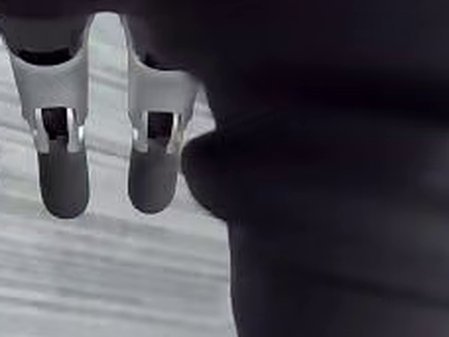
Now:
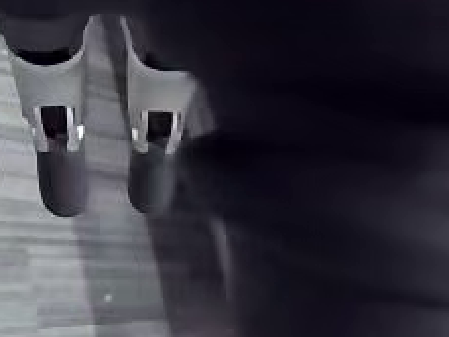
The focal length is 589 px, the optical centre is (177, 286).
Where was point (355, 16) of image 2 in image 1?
on the gripper
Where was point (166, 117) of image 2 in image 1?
on the gripper
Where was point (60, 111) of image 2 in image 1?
on the gripper
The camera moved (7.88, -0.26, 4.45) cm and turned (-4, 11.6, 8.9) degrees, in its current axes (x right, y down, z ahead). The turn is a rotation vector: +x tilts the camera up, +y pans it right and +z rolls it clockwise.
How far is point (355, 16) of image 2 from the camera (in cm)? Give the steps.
In image 1: it moves with the camera, so can't triangulate
Estimated depth ≈ 4.5 cm
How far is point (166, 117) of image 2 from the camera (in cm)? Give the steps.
In image 1: it moves with the camera, so can't triangulate
Estimated depth ≈ 12.7 cm
